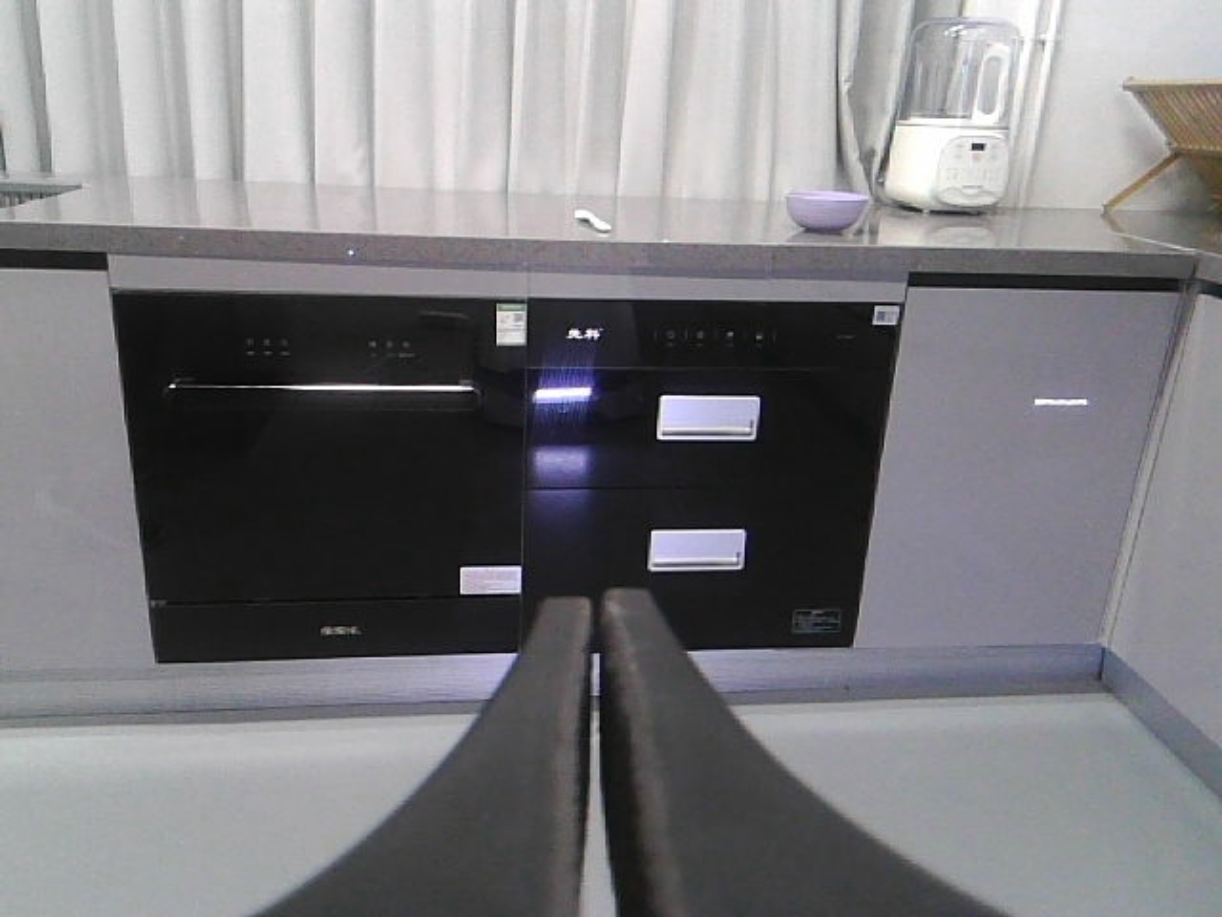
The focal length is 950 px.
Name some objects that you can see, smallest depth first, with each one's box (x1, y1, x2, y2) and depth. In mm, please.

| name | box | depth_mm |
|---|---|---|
| black built-in oven | [115, 292, 525, 661] | 1469 |
| purple bowl | [787, 191, 871, 231] | 1504 |
| small white object | [657, 395, 760, 441] | 1510 |
| black built-in oven | [525, 300, 899, 648] | 1543 |
| small white object | [647, 529, 747, 573] | 1591 |
| white blender | [882, 17, 1020, 210] | 1821 |

